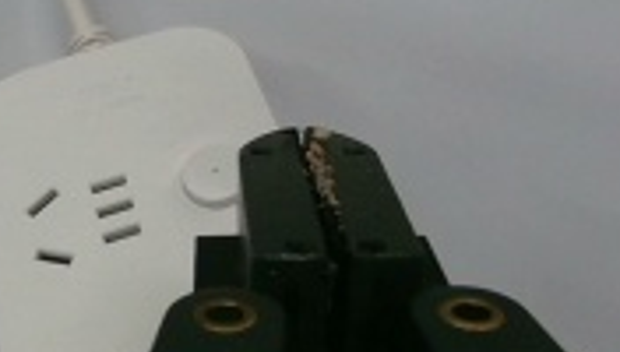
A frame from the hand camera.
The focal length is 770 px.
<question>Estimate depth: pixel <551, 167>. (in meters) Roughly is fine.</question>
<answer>Approx. 0.20 m.</answer>
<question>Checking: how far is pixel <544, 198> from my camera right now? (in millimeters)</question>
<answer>Approx. 194 mm.</answer>
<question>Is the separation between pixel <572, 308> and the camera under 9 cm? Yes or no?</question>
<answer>No.</answer>
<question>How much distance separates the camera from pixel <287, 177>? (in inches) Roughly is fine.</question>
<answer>Approx. 4 in.</answer>
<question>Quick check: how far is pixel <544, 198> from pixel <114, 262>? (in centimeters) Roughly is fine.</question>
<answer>Approx. 11 cm.</answer>
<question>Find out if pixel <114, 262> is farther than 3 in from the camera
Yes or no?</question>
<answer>Yes.</answer>
